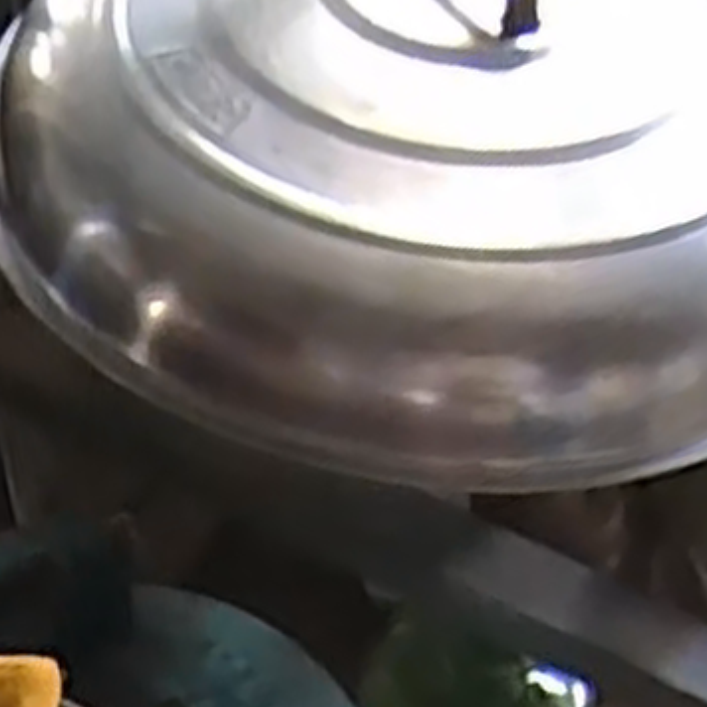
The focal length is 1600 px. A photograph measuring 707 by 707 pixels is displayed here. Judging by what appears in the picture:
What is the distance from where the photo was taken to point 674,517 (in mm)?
1373

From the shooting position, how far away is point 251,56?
30.15 inches

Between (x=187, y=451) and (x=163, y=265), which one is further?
(x=187, y=451)

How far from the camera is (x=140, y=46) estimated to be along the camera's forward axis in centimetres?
77.8

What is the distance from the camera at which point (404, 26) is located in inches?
31.08

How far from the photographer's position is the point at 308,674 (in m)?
0.885

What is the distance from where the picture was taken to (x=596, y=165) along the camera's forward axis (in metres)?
0.741

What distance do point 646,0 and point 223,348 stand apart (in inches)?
10.52

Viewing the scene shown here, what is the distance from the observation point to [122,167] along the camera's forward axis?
766mm

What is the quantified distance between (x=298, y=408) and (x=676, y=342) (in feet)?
0.633

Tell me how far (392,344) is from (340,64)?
137 millimetres

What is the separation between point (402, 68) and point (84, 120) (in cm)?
15.4

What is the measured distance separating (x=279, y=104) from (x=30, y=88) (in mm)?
148

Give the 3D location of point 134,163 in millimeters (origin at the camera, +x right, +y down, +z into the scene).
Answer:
(-105, -90, 766)

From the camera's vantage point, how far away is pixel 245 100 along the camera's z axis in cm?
73.5

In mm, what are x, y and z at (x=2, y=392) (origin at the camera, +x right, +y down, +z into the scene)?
(-191, 21, 858)

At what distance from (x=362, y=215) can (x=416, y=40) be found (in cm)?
11.2

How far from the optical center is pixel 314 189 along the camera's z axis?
2.358ft

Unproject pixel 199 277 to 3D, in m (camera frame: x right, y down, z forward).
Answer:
(-0.075, -0.037, 0.782)
